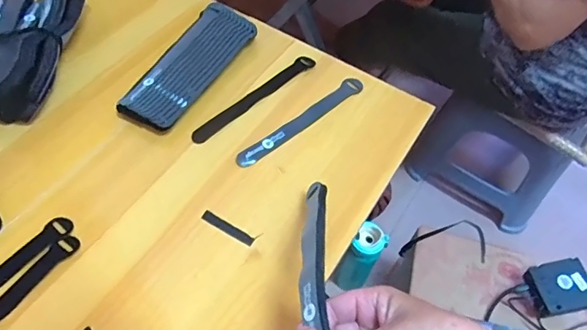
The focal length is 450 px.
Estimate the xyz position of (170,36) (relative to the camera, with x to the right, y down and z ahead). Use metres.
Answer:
(-0.173, -0.180, 0.628)

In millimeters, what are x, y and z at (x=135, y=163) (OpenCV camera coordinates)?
(-179, -1, 504)

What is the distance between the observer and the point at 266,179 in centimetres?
50.0

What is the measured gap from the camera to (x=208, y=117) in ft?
1.766

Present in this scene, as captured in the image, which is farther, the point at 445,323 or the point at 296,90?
the point at 296,90

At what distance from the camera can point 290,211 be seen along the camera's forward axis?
0.480 metres

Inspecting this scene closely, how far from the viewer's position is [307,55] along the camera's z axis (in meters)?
0.607

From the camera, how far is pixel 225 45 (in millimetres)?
575

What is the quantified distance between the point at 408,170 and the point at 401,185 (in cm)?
5.1

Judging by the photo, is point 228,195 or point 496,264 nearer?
point 228,195

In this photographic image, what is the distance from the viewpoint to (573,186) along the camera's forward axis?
1.232 meters

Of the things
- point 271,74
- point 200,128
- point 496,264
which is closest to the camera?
point 200,128

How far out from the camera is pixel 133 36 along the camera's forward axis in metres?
0.609

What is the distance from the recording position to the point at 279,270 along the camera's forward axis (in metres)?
0.442

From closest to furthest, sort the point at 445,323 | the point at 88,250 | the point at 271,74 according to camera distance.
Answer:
the point at 445,323, the point at 88,250, the point at 271,74

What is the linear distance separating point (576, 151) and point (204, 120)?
653 millimetres

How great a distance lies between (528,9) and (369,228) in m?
0.418

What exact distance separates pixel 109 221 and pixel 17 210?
9.7 centimetres

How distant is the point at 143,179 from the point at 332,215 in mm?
212

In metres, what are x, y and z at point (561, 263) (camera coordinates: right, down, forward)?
(0.408, 0.151, 0.680)

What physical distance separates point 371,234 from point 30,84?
0.567 meters

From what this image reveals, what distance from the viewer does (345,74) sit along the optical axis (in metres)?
0.592
